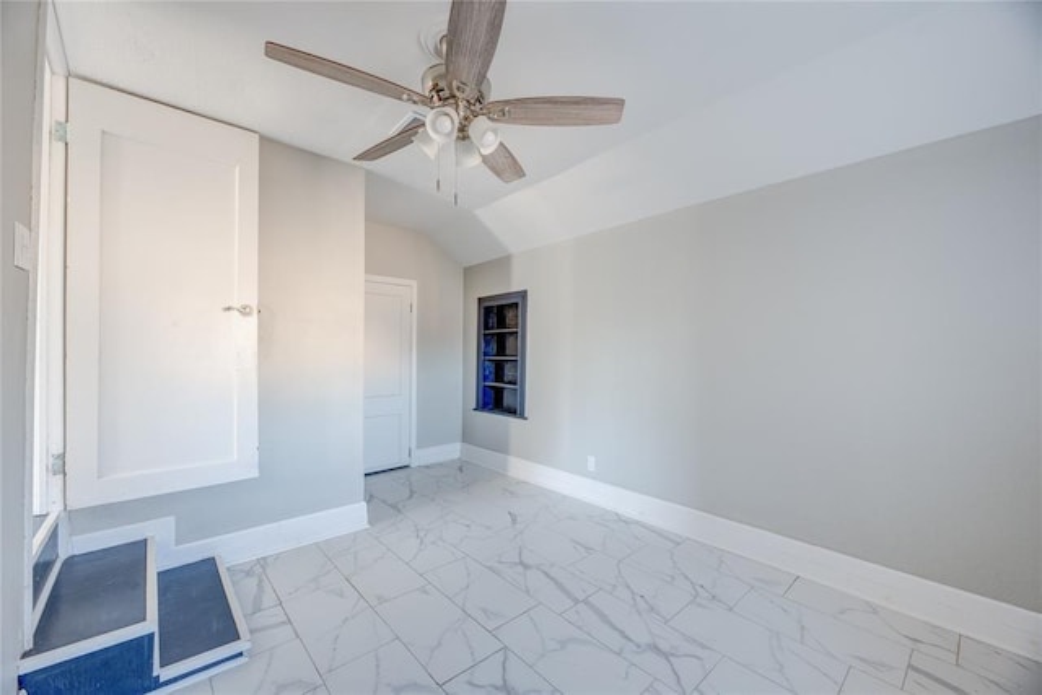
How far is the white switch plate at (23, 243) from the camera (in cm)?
130.2
